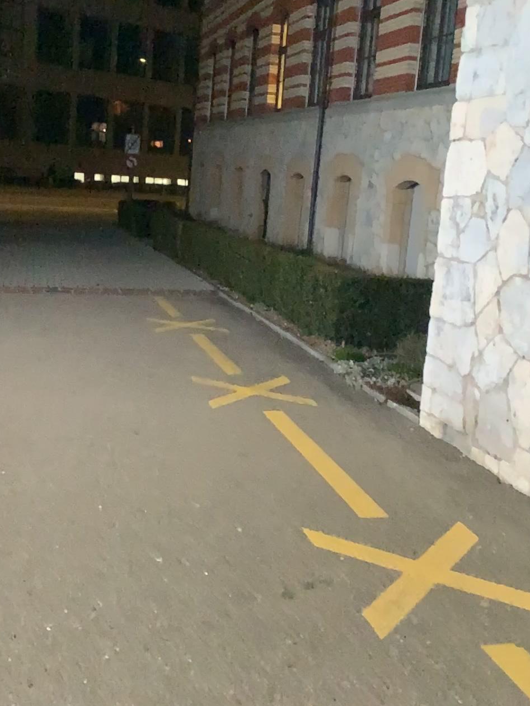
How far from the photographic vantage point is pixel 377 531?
421 cm

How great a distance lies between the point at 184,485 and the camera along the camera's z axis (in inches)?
182

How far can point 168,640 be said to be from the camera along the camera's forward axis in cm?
311

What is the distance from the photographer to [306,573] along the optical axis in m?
3.68

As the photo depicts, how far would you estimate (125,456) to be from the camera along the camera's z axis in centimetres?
503

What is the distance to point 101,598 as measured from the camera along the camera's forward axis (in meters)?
3.39

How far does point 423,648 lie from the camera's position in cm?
315

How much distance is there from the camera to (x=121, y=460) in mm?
4955

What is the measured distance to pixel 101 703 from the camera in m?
2.74
